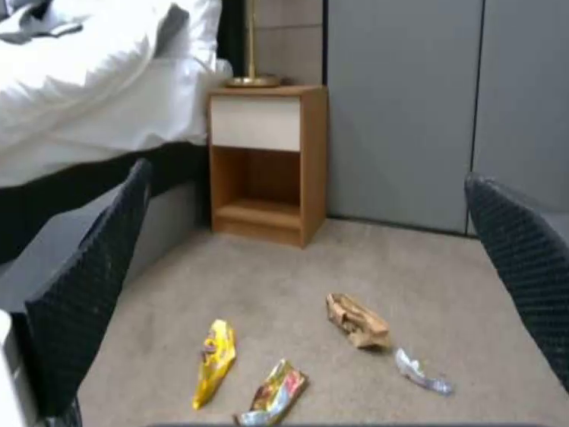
- Could you estimate how far the point at 504,53 is from the camera in metres?
= 1.23
- Give me the depth of the point at 363,0. Measure in metres.
= 1.36
- Which object has the greater depth, the point at 196,374 or the point at 188,39?
= point at 188,39
- What's the camera depth reading for the point at 427,181 in metres?
= 1.42
- camera to the point at 243,49 distance pls
Measure in metres.
= 1.55
- Estimate, in the real 3D scene, the distance from the point at 363,0 to the point at 243,49. Measure in metres.
= 0.51
- Give the depth of the point at 196,172 relative to the camera. Measure in metres.
= 1.41
- If you measured straight from the point at 427,181 to the point at 196,172 with a ruler, what would you get in metres?
= 0.88
